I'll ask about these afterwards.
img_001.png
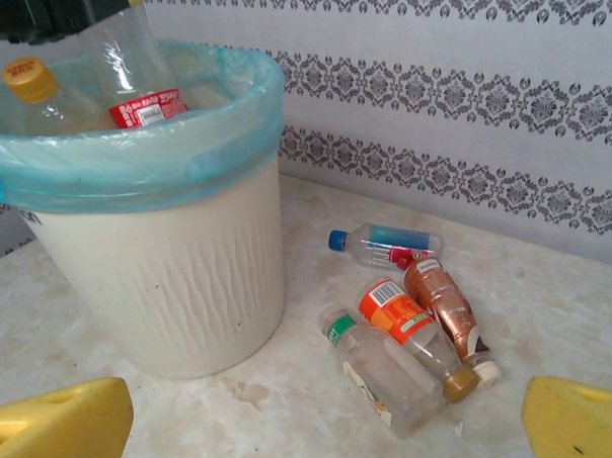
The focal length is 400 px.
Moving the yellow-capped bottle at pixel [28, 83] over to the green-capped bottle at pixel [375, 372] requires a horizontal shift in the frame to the right.
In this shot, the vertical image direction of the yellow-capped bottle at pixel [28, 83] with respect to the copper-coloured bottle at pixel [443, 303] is up.
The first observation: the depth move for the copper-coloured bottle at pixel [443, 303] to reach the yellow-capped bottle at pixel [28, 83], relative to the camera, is closer
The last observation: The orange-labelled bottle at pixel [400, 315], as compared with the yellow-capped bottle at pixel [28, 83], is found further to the right in the image.
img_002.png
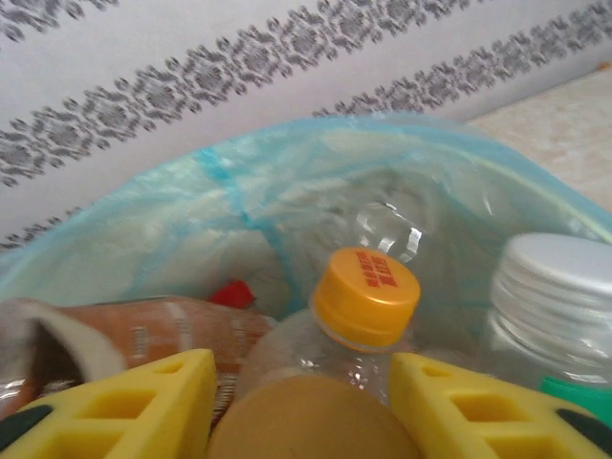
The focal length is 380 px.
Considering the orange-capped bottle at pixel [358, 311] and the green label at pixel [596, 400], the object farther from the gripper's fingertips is the green label.
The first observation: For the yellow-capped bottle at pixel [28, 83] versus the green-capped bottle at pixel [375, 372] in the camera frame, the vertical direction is up.
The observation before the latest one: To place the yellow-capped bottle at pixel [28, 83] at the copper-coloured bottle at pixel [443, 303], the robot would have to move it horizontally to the right in the image.
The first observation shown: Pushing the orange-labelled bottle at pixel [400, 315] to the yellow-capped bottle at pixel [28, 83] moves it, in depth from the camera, closer
